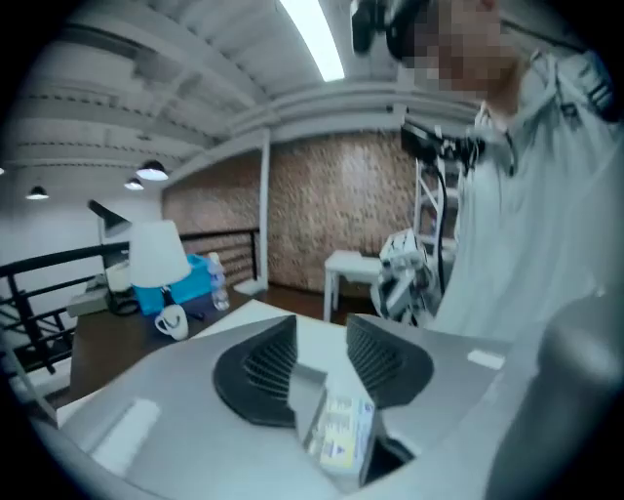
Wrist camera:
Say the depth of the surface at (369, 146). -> The camera is 176.5 centimeters from the surface at (369, 146).
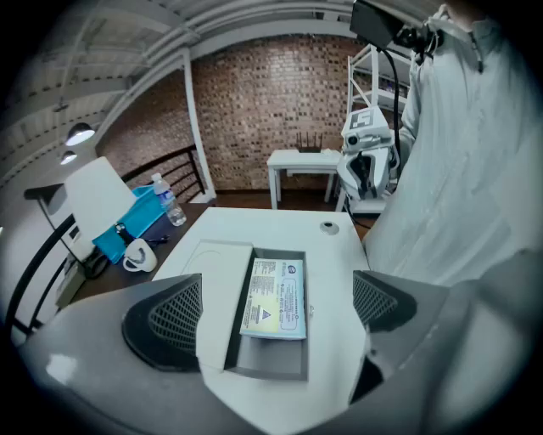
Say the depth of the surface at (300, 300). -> The camera is 17.5 centimeters from the surface at (300, 300).
